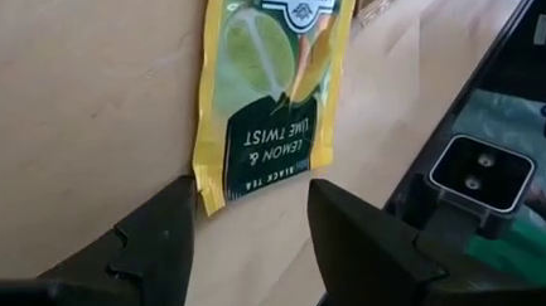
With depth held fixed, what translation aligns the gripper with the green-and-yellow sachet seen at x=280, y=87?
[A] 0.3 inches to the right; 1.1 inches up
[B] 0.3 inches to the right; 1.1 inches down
[A]
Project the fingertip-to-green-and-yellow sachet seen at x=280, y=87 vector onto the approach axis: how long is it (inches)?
0.5 inches
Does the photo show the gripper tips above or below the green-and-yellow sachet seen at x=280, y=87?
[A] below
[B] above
[A]
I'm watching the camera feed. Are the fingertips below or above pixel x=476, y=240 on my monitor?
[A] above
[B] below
[A]
